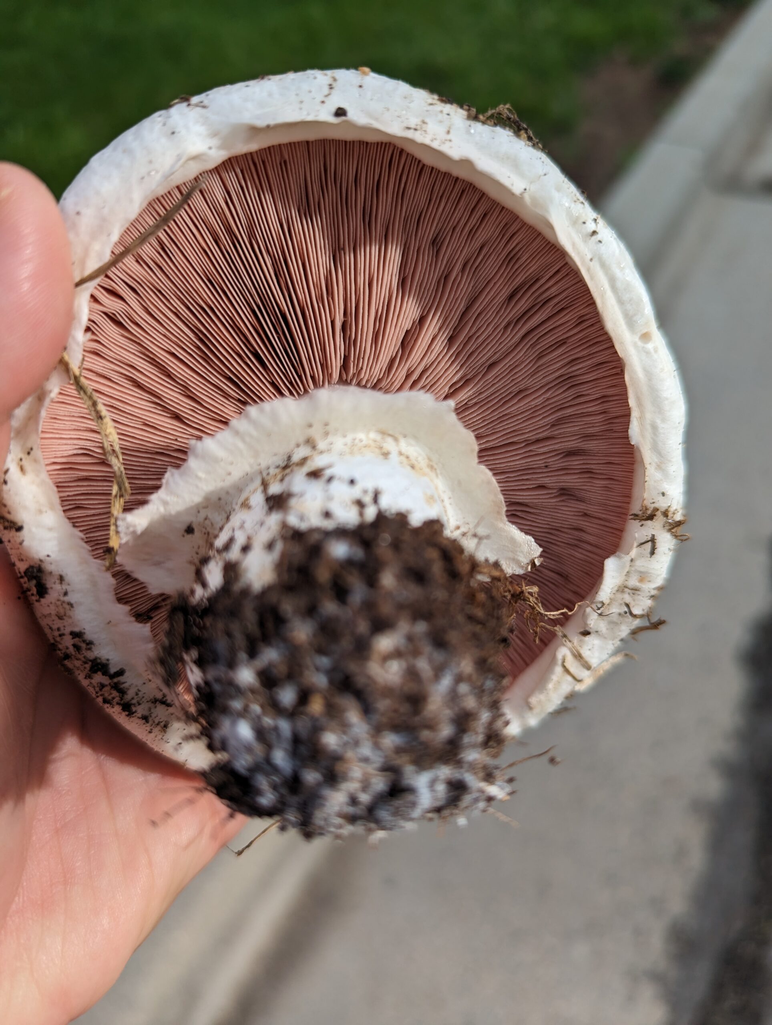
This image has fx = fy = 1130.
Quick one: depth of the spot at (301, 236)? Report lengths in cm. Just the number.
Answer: 15.2
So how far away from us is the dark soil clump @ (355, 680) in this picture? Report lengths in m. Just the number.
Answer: 0.145
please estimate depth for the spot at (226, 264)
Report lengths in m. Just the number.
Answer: 0.152
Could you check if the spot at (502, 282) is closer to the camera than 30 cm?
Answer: yes
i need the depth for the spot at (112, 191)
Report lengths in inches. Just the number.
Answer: 5.9
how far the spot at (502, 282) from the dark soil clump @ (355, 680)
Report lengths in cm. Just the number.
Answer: 6.0
